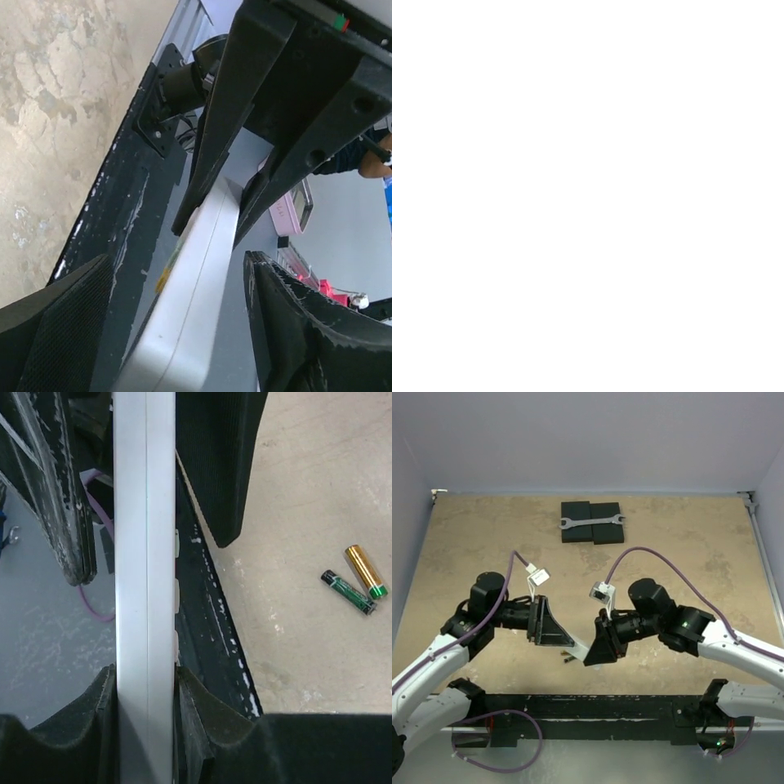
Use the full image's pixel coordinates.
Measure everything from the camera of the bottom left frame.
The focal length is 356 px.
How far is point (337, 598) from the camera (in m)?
0.272
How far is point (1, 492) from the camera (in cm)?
63.6
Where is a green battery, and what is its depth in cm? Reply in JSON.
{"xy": [349, 593], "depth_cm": 26.0}
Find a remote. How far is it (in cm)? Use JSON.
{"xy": [144, 555], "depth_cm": 10.6}
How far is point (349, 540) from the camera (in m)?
0.273
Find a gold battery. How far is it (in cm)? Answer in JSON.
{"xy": [366, 572], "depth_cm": 25.4}
